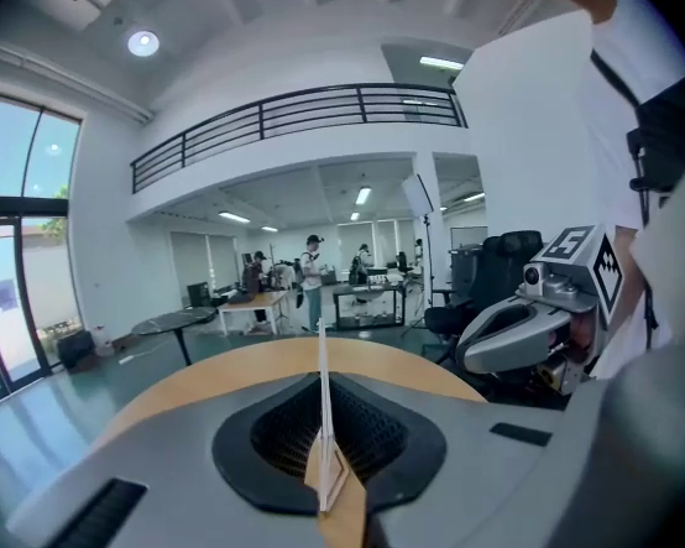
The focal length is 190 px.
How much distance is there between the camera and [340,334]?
240.2 cm

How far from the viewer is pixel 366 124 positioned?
77.40 inches

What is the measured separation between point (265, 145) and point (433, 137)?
6.853ft

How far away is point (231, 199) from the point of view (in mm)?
3122

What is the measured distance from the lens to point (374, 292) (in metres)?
2.40

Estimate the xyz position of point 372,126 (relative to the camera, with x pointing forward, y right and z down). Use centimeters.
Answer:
(197.2, 40.2, -178.7)

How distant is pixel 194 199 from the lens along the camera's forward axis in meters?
2.77

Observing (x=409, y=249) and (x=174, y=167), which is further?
(x=409, y=249)

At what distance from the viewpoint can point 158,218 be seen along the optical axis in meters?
2.83

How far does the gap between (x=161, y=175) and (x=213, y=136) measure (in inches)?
46.99

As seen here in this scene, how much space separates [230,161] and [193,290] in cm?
303.4

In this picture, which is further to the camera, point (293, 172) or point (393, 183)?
point (393, 183)

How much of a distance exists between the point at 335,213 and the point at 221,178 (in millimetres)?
3159

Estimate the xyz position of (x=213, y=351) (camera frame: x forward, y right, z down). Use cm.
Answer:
(213.2, -179.1, 108.9)

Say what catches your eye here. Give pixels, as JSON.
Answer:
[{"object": "balcony railing", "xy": [299, 104]}, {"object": "black office chair", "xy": [512, 259]}]

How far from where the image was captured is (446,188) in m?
3.89

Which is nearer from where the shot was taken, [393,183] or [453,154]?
[453,154]

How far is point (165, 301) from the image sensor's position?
2865 millimetres
